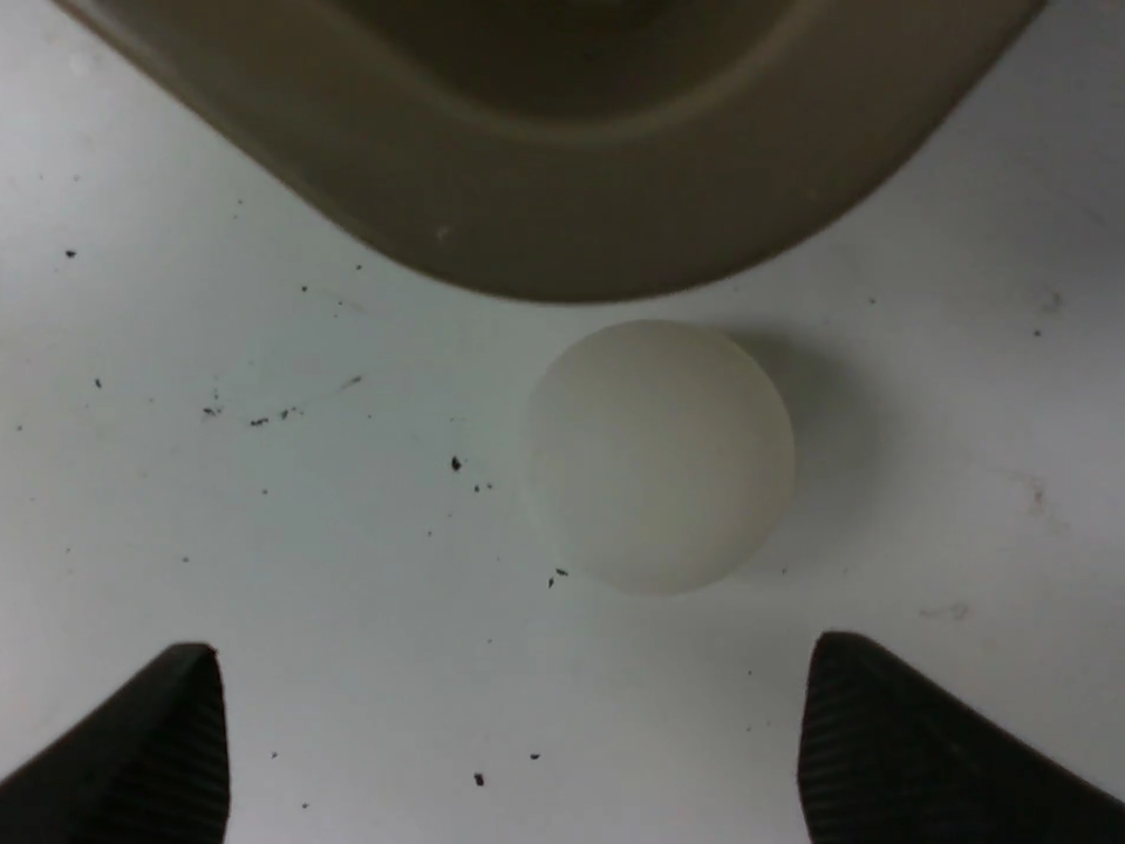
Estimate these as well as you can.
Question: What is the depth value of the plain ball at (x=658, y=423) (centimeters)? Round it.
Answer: around 16 centimeters

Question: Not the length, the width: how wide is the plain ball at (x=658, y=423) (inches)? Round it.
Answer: around 2 inches

